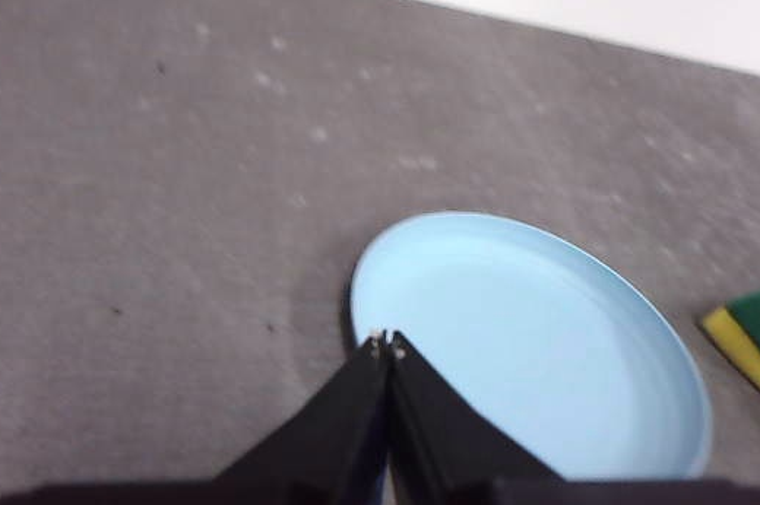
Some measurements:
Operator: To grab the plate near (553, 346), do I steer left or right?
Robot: Right
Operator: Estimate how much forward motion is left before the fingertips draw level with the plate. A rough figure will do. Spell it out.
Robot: Twenty-two centimetres
